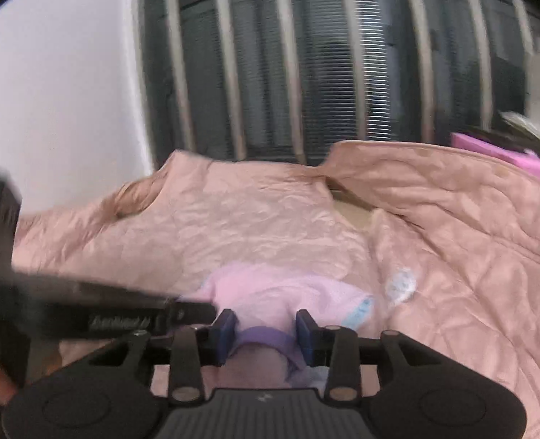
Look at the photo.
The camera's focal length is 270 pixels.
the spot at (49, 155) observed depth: 49.1 centimeters
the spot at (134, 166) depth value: 78.7 centimeters
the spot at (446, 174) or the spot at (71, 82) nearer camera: The spot at (446, 174)
